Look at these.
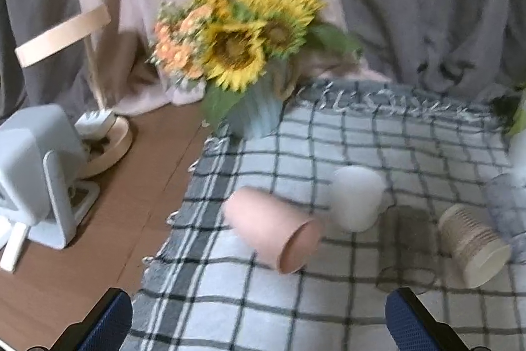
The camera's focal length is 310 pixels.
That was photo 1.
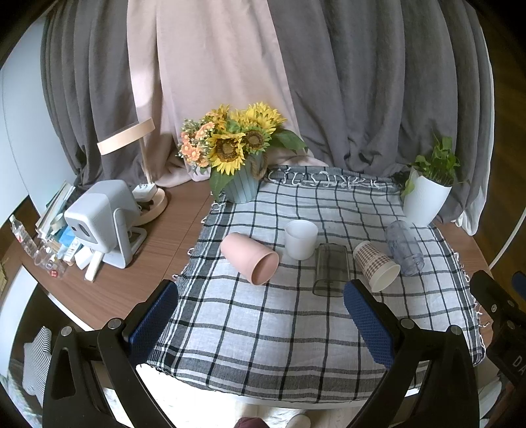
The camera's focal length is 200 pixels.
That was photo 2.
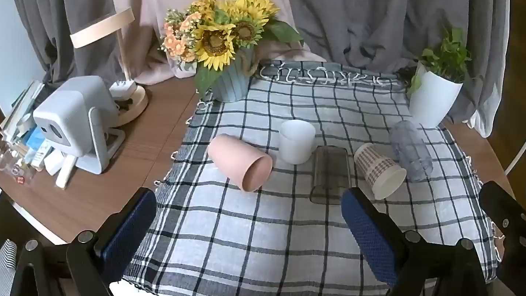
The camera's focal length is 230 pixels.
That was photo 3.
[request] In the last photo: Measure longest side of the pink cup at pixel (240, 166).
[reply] Roughly 12.3 cm.
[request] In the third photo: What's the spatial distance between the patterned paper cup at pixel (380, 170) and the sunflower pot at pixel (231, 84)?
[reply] About 38.5 cm.
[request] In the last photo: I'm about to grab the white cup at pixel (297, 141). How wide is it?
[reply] 6.4 cm, roughly.
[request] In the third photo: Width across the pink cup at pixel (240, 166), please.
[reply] 6.8 cm
